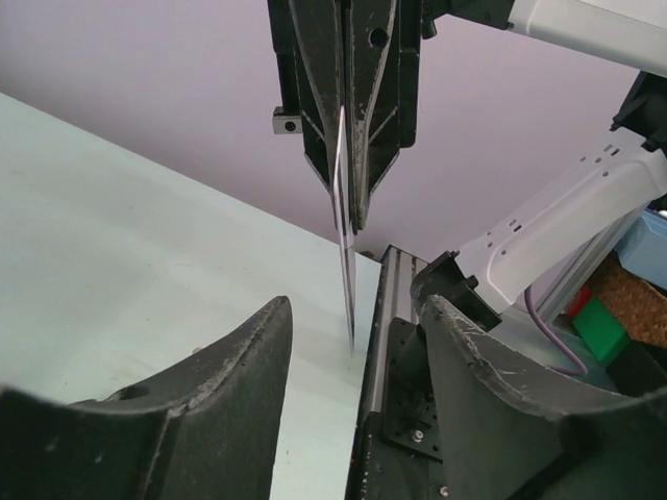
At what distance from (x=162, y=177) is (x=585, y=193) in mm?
562

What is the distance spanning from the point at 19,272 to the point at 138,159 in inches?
12.06

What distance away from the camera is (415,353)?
47.3 cm

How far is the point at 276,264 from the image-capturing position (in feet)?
1.991

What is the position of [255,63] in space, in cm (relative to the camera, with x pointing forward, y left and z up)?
(68.4, 11.6, 28.2)

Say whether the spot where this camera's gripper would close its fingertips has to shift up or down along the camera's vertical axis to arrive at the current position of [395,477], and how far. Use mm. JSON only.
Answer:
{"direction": "down", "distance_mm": 184}

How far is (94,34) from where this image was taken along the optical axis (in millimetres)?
702

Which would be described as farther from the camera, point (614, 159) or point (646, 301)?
point (646, 301)

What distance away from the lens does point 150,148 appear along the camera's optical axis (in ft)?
2.527

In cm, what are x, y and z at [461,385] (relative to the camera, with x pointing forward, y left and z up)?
(9.1, -2.7, -2.8)

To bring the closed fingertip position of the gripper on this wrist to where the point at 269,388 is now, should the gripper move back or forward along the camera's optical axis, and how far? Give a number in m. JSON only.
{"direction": "back", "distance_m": 0.040}

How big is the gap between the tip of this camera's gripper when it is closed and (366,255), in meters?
0.649

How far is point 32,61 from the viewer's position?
2.413 ft

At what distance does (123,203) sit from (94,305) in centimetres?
19.6

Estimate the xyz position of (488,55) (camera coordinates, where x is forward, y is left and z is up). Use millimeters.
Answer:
(624, -222, 278)

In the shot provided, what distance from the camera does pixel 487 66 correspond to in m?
0.631

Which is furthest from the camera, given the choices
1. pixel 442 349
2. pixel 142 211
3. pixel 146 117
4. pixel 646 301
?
pixel 146 117

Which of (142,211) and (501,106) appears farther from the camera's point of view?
(501,106)

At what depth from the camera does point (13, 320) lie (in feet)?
1.265

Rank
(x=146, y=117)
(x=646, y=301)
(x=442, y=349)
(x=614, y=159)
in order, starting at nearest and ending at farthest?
(x=442, y=349) < (x=614, y=159) < (x=646, y=301) < (x=146, y=117)

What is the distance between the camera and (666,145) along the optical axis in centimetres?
34.3

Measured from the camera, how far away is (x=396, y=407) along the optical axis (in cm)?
45.1

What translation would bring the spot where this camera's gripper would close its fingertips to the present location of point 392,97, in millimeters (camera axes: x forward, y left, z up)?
(75, -21, 95)

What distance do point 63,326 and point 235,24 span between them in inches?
19.09

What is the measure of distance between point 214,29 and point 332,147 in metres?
0.589

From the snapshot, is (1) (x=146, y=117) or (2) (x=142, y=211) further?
(1) (x=146, y=117)

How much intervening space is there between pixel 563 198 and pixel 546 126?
317 mm
